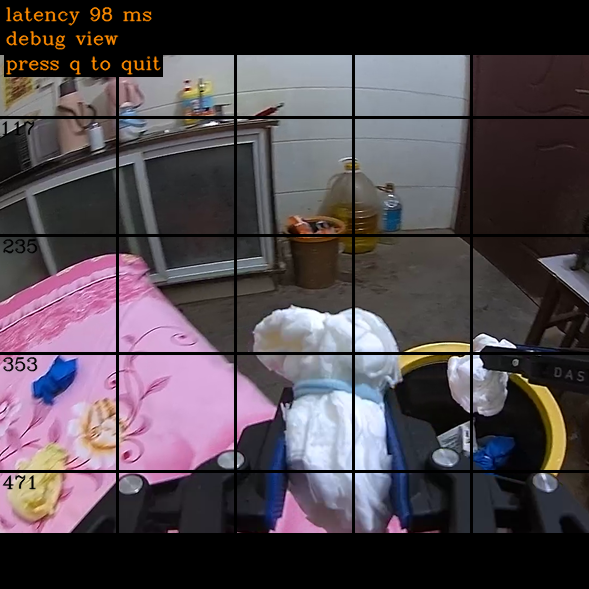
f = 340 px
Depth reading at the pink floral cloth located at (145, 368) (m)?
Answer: Approximately 0.388 m
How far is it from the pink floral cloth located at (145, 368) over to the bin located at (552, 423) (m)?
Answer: Approximately 0.524 m
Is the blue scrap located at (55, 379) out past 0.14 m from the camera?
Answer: Yes
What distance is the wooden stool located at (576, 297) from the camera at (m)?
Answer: Approximately 0.661 m
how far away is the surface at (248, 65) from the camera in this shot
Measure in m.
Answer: Approximately 1.424 m
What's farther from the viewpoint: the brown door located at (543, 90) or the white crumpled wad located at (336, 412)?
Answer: The brown door
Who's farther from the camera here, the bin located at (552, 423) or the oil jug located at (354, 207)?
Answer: The oil jug
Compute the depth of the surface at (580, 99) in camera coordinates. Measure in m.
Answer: Approximately 0.781 m
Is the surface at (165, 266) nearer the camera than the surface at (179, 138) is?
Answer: No
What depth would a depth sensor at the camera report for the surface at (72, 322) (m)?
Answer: Approximately 0.481 m
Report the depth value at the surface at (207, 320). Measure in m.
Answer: Approximately 1.375 m
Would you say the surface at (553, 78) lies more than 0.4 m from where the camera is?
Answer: Yes
